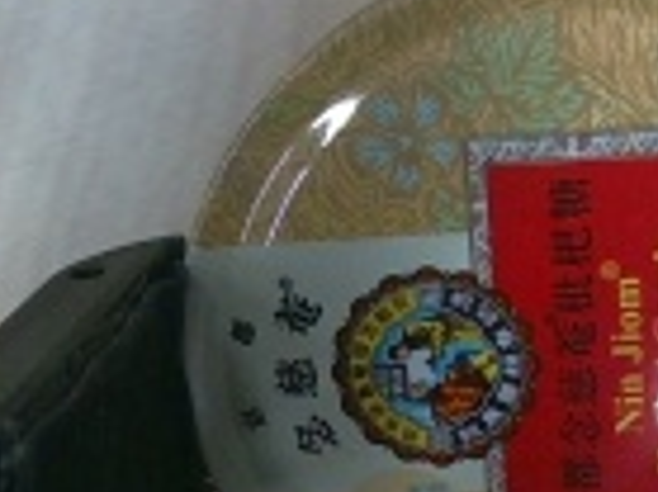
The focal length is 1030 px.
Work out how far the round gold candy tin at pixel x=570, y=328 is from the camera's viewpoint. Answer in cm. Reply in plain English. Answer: The estimated depth of the round gold candy tin at pixel x=570, y=328 from the camera is 8.4 cm.
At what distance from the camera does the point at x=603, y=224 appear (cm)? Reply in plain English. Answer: The distance between the lens and the point at x=603, y=224 is 8.2 cm.
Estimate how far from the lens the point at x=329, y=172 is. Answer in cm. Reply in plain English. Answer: From the lens, the point at x=329, y=172 is about 8.6 cm away.
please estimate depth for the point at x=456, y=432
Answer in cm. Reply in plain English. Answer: Measured from the camera, the point at x=456, y=432 is 8.8 cm away.
